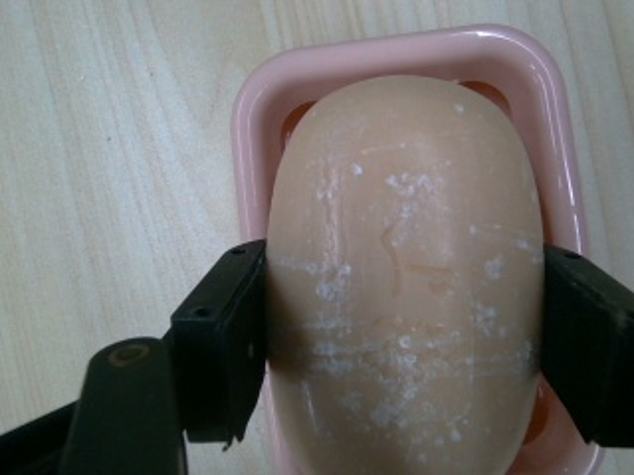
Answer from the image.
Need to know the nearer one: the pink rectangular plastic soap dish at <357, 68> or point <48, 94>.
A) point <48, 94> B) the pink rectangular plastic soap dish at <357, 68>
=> B)
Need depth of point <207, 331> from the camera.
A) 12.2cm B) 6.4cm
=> B)
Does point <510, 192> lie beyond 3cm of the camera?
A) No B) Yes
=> B)
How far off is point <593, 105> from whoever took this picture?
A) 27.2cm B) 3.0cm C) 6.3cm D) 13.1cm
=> D)
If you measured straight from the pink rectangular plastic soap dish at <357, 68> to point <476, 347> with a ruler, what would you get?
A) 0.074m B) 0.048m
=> A)
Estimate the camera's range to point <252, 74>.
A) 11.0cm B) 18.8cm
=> A)
